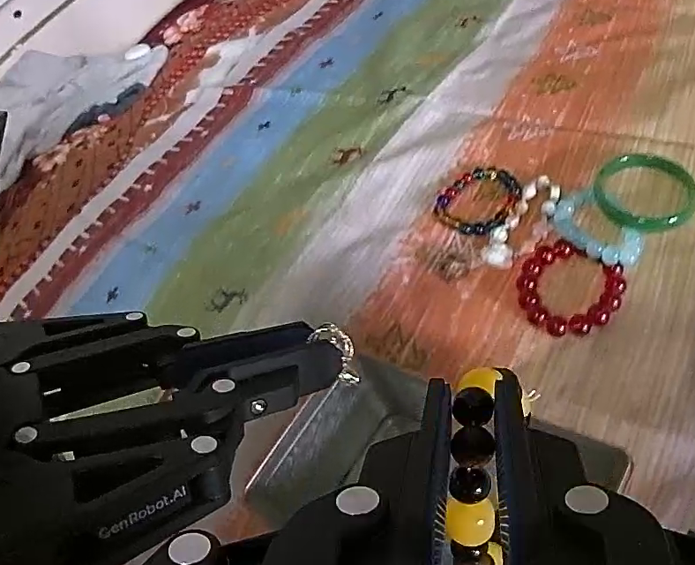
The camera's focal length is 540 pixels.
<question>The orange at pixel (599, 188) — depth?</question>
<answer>I'd need a view that shows the orange, and this one doesn't.</answer>
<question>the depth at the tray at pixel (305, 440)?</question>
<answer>Roughly 0.244 m.</answer>
